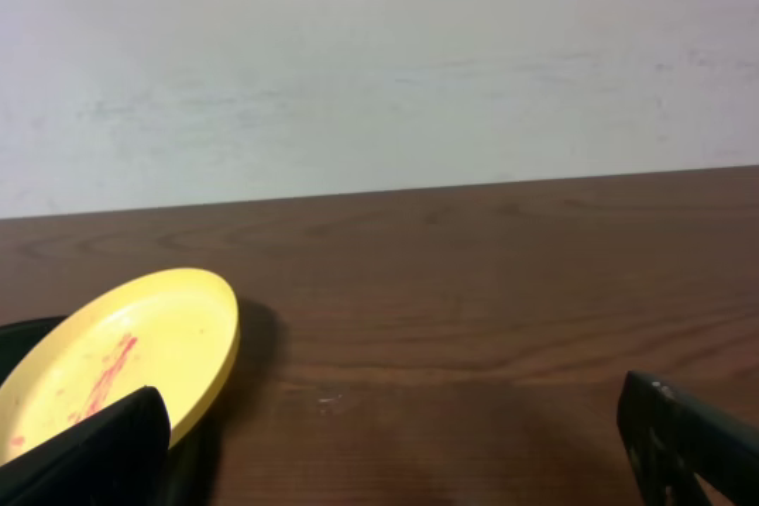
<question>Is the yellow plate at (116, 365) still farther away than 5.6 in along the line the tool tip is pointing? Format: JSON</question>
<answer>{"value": true}</answer>
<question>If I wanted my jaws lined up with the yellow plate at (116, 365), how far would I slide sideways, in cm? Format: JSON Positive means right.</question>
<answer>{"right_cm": -20}</answer>
